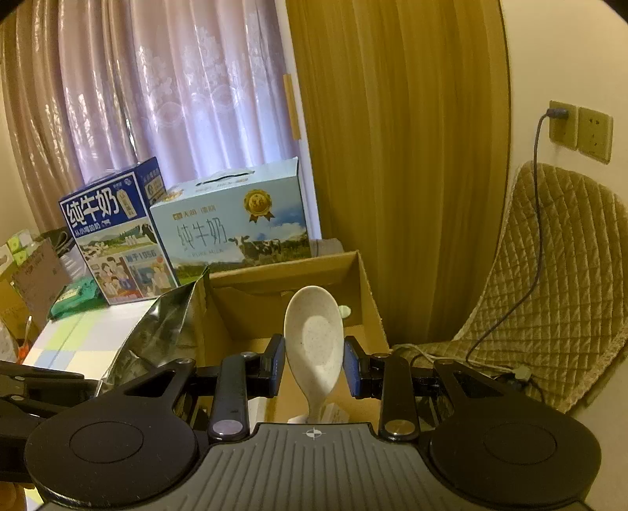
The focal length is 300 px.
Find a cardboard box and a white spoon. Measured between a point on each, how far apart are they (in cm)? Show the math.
Cardboard box: at (236, 219), depth ≈ 47.7 cm
White spoon: at (313, 322), depth ≈ 14.8 cm
Difference in the image plane ≈ 17.2 cm
Depth difference = 47.7 − 14.8 = 32.9 cm
Straight-line distance = √(difference in the image plane² + depth difference²) = √(17.2² + 32.9²) = 37.1 cm
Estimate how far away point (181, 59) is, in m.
1.00
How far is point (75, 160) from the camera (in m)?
1.13
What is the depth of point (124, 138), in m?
1.13
